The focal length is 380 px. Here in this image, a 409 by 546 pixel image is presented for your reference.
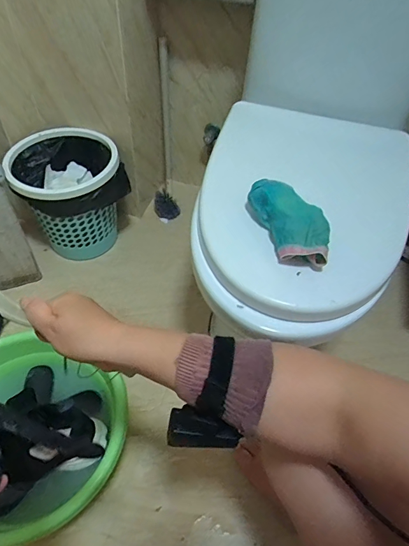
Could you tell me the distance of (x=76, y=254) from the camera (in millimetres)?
1036

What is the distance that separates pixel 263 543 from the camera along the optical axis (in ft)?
2.23

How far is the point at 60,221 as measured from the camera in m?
0.94

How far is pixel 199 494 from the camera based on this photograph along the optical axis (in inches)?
28.56

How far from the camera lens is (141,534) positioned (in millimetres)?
681

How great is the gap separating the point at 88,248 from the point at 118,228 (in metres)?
0.12

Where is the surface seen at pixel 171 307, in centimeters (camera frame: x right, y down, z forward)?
(-8.7, 9.0, 100.3)

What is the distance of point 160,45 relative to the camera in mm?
959

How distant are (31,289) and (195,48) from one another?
753 mm

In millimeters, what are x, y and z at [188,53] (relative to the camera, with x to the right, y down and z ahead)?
(-41, -570, 990)

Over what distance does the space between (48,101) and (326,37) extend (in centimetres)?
67.0

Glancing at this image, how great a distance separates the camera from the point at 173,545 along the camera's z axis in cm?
67.2

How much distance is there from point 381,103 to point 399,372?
24.05 inches

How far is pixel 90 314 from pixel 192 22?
845 mm

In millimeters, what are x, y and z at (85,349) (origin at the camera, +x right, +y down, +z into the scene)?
(-113, 73, 361)

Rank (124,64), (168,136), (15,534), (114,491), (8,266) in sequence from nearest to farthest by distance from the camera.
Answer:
1. (15,534)
2. (114,491)
3. (124,64)
4. (8,266)
5. (168,136)

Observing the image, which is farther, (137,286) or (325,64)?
(137,286)

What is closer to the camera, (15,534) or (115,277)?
(15,534)

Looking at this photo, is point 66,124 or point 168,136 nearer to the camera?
point 66,124

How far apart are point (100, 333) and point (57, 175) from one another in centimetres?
77.1

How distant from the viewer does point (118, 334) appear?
0.37m

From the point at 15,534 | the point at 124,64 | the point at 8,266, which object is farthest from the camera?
the point at 8,266

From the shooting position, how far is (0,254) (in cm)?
93.6
